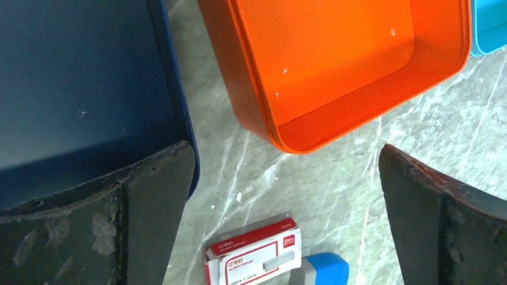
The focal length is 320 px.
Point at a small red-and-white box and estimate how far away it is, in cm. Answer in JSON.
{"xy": [254, 255], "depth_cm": 23.4}
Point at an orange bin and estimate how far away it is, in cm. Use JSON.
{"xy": [334, 6], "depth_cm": 24.6}
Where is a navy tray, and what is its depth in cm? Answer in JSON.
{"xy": [86, 108], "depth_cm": 17.4}
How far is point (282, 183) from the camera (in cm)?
25.4
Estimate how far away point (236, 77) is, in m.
0.19
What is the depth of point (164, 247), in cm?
11.8
